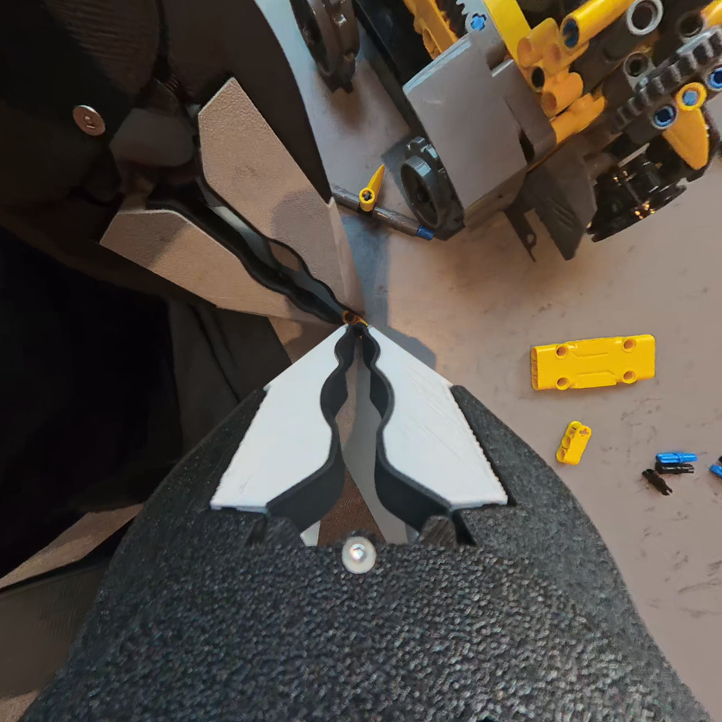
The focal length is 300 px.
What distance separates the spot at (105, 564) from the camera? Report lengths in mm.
approx. 252 mm
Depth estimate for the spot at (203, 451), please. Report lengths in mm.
approx. 75 mm
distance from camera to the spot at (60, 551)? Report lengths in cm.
approx. 76.6 cm
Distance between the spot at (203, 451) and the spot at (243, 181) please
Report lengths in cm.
approx. 8.0 cm
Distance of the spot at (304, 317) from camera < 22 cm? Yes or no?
yes
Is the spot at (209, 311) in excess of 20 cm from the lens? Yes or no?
yes
